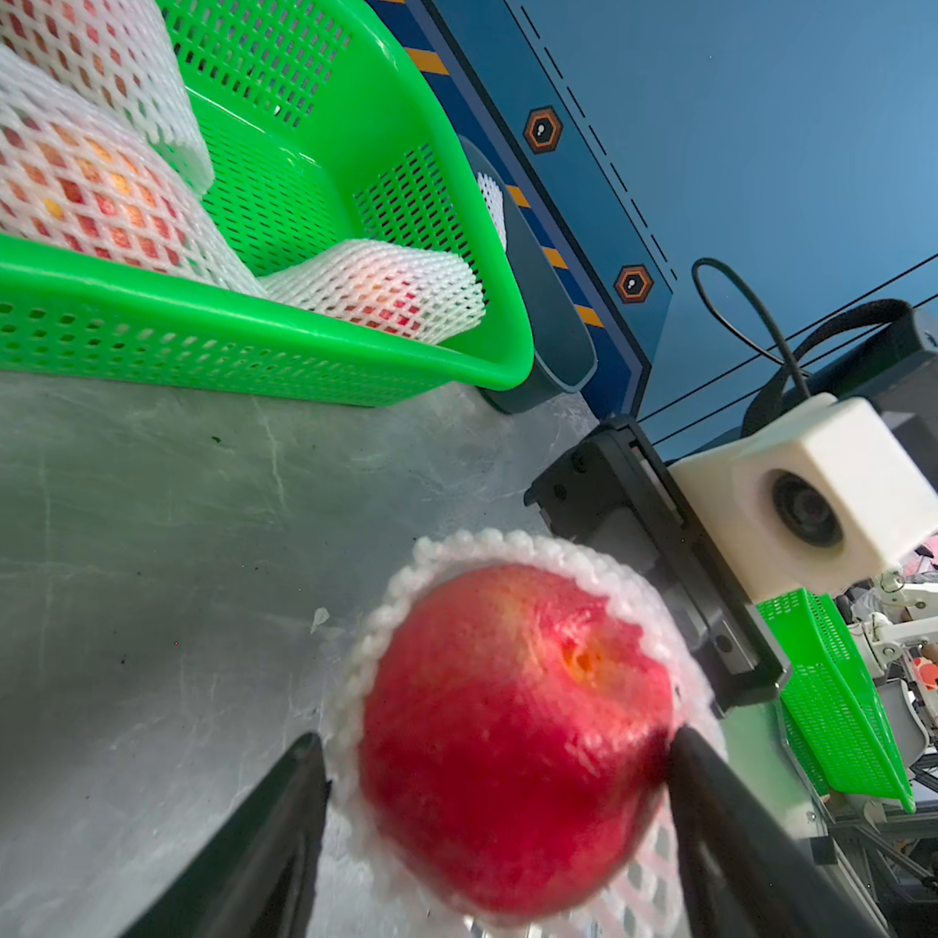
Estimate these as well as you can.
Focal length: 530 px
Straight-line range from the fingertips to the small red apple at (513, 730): 2.0 cm.
